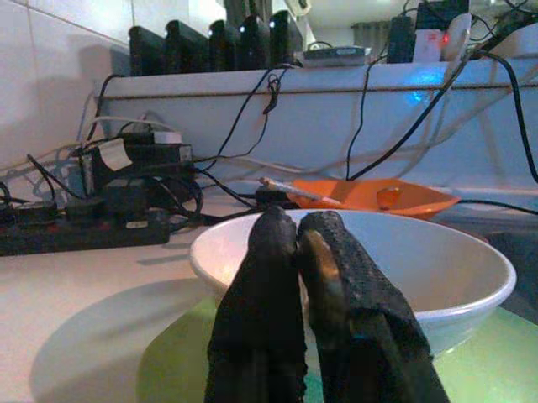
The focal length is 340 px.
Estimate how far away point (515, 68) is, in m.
0.478
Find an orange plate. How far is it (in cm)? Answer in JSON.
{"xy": [361, 201], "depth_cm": 46.3}
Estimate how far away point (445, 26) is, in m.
0.548
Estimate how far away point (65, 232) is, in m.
0.384
